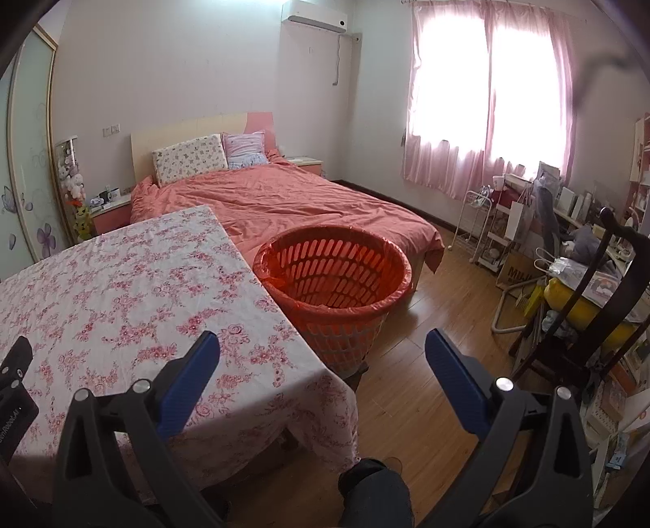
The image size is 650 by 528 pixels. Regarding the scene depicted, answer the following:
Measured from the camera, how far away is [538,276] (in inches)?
52.57

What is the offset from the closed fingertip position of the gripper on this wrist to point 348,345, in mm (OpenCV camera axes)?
(39, 94, 265)

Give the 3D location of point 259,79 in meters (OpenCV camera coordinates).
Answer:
(-0.679, -1.977, 2.057)

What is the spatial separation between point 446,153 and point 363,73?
156.9 cm

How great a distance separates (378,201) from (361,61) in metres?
2.437

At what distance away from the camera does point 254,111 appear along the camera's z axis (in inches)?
87.60

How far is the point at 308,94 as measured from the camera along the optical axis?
247.7cm

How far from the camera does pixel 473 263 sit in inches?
73.79

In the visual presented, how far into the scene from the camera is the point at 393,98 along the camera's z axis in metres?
2.350

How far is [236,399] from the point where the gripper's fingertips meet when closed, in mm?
150

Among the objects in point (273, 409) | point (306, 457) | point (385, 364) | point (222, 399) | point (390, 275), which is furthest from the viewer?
point (385, 364)

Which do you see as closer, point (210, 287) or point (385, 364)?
point (210, 287)

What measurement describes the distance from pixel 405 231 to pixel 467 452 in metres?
1.049

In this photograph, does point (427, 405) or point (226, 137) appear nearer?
point (427, 405)

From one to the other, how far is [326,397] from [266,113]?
9.065 ft

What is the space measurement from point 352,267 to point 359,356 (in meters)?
0.214

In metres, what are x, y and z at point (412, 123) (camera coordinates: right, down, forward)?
(0.949, -1.526, 2.248)

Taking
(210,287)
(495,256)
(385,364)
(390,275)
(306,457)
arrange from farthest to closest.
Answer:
(495,256)
(385,364)
(306,457)
(390,275)
(210,287)

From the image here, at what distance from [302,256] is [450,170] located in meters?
2.213

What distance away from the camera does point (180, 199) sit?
4.747 ft

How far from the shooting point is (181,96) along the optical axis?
66.10 inches

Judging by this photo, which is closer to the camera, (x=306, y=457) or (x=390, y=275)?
(x=390, y=275)

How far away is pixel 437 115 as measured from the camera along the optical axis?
78.93 inches

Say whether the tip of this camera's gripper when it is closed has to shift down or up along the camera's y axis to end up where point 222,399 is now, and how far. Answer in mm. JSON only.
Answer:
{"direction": "down", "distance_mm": 94}

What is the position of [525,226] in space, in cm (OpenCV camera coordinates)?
(146.7, -28.5, 136.7)

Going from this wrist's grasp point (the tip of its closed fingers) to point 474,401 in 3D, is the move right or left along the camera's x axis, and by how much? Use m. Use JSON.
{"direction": "right", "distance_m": 0.052}

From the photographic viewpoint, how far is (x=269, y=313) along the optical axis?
1.023 ft
